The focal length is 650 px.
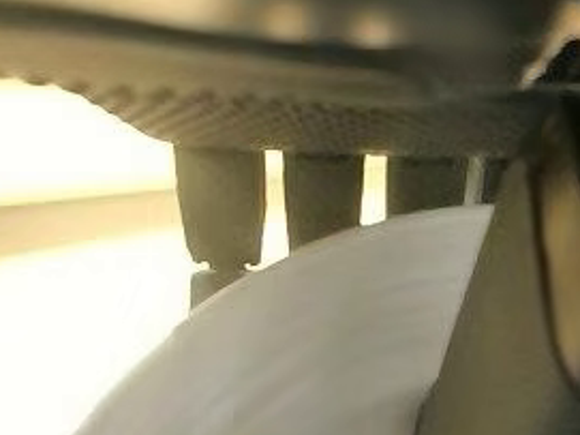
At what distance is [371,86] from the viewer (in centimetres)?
6.8

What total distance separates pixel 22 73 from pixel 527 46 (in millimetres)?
52

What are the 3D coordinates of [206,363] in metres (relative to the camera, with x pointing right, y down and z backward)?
(-0.014, 0.024, -0.110)

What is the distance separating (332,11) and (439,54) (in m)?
0.010

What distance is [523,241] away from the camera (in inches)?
2.53

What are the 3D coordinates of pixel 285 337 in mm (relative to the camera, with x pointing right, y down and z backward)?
(-1, 21, -112)

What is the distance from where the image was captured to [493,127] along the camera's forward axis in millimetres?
70

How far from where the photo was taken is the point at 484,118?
0.227 ft

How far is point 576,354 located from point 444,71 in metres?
0.029

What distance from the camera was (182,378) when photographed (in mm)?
110

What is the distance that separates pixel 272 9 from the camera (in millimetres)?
59

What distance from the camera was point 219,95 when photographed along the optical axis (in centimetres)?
7.7

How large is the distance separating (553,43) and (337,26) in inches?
0.71

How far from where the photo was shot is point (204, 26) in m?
0.062

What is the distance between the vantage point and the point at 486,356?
7.0 cm

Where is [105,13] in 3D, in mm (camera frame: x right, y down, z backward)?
(-15, -17, -64)
